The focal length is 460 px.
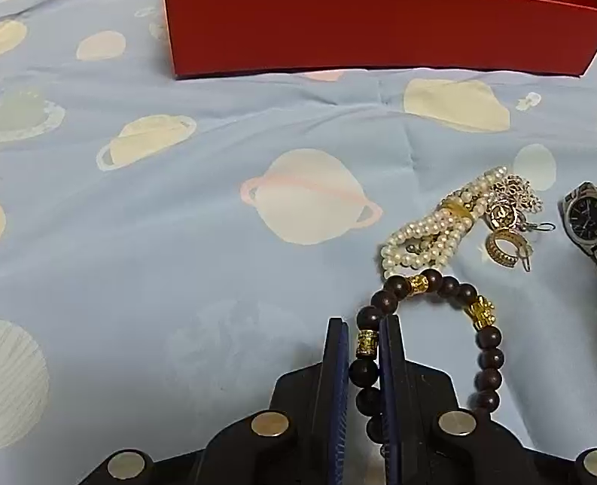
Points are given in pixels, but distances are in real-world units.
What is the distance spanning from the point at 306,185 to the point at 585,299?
119 mm

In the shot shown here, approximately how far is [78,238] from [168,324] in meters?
0.051

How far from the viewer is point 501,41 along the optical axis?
208 millimetres

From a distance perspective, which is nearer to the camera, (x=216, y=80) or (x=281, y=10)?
(x=281, y=10)

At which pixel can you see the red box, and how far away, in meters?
[379, 19], 0.194 meters

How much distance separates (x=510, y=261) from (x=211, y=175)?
120 mm

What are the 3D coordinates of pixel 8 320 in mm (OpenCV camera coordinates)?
(-106, 29, 144)

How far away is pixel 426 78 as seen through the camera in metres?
0.217

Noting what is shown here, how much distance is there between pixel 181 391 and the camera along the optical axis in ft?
0.450

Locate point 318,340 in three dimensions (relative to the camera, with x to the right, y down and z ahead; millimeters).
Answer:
(6, 31, 148)

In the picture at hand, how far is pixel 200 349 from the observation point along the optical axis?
0.475 ft

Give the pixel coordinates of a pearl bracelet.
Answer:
(442,224)

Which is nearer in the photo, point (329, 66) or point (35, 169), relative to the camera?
point (35, 169)

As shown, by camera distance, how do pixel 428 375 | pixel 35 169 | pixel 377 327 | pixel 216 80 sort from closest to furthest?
pixel 428 375, pixel 377 327, pixel 35 169, pixel 216 80

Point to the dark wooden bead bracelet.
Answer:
(485, 352)

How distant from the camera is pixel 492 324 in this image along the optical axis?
0.151m

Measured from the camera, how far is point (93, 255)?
159 mm

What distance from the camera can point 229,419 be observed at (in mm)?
133

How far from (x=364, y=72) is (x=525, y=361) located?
152 mm

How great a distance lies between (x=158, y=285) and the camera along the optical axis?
155mm
